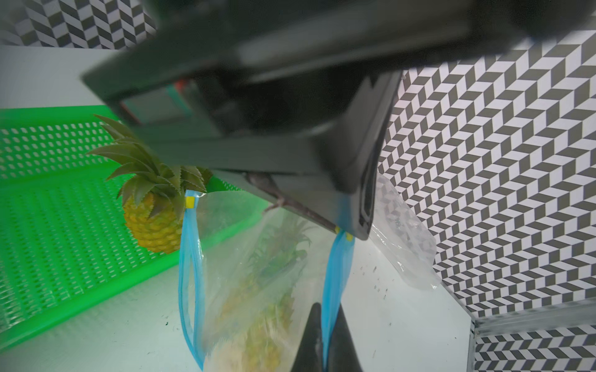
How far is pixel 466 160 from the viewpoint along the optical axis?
46.9 cm

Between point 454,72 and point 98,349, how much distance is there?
70.6 centimetres

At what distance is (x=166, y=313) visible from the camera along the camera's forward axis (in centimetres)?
30.1

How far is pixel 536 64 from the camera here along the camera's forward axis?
1.161 ft

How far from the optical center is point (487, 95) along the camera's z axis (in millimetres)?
405

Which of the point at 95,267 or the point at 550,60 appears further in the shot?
the point at 550,60

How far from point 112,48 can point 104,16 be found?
62mm

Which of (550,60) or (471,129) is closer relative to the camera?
(550,60)

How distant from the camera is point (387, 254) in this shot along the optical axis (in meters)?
0.559

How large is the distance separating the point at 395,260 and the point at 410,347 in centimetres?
17.9

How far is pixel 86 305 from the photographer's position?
8.67 inches

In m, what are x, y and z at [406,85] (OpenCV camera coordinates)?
(0.222, -0.230, 0.479)

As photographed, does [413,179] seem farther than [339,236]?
Yes

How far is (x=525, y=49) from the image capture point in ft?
1.164

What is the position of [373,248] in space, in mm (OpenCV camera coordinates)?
(173, 139, 565)

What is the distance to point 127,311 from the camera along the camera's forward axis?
28.3 cm

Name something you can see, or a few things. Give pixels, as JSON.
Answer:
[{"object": "blue zip strip", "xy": [335, 274]}, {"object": "zip-top bag", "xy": [232, 251]}]

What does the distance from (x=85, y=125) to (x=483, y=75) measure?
681 millimetres
